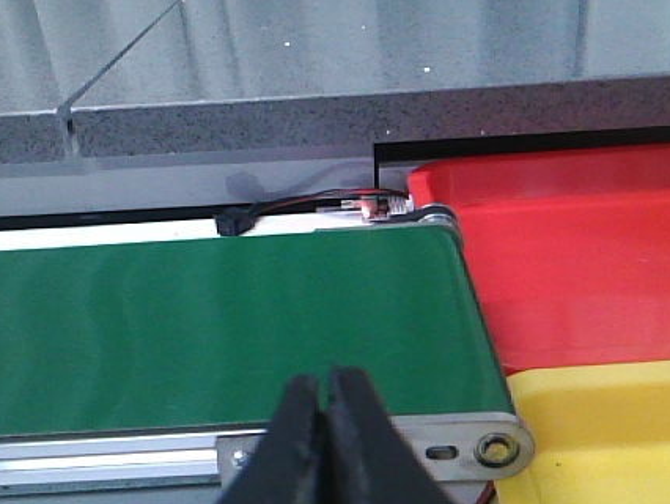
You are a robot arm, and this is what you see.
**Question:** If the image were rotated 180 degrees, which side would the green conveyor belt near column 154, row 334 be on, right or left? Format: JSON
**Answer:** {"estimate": "right"}

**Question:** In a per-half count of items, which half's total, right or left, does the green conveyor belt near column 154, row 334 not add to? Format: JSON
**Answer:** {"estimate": "right"}

